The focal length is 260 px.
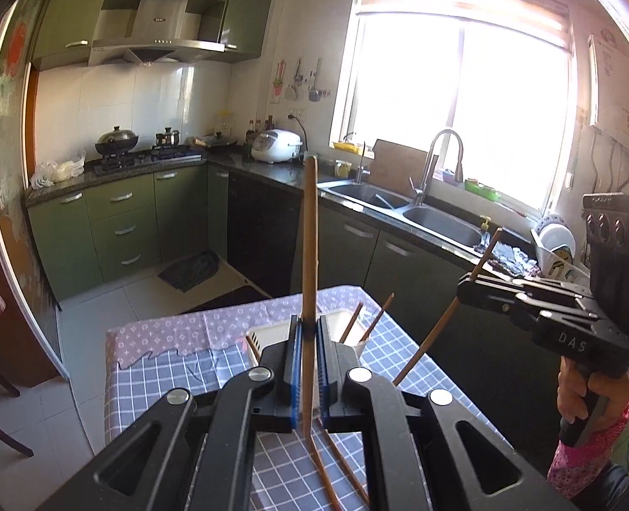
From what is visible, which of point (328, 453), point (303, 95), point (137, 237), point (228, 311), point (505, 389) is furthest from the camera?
point (303, 95)

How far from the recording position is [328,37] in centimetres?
131.0

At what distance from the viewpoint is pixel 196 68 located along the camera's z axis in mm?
1581

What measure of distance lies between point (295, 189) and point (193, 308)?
0.966 metres

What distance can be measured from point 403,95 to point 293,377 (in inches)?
65.30

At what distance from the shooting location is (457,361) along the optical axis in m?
0.851

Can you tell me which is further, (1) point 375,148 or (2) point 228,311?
(1) point 375,148

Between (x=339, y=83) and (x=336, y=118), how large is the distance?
0.245 meters

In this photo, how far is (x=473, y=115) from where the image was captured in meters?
1.073

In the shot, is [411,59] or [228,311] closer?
[228,311]

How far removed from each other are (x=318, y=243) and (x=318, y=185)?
28.0cm

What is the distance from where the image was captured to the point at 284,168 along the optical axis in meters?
1.477

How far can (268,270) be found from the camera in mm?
1506

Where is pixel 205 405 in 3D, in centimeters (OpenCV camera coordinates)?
(-3.4, 4.7, 6.8)

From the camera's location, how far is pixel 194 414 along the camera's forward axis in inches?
2.42

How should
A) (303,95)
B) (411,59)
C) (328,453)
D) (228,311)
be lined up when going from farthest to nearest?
(303,95) > (411,59) > (228,311) > (328,453)

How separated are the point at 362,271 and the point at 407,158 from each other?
712mm

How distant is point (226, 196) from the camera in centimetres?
155.7

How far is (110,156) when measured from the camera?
4.074 ft

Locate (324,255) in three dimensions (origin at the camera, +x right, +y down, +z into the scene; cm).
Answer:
(4.6, -0.1, 116.5)

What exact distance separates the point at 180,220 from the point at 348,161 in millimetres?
1195

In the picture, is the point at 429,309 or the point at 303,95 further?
the point at 303,95

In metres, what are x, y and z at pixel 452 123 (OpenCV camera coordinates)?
(0.766, -0.731, 1.163)
